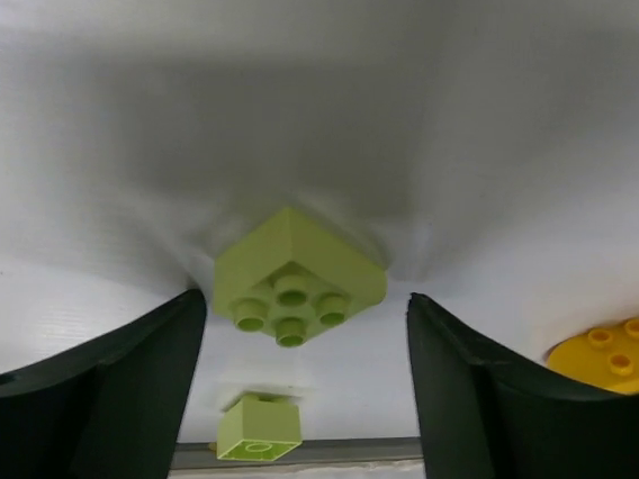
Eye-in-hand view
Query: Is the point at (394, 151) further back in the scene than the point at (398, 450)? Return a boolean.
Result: False
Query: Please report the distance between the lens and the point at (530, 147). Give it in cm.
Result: Roughly 11.4 cm.
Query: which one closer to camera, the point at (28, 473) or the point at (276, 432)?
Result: The point at (28, 473), by the look of it.
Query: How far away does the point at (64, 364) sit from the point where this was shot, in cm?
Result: Depth: 8.3 cm.
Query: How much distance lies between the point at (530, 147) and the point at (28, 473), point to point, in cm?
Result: I get 12.4 cm.
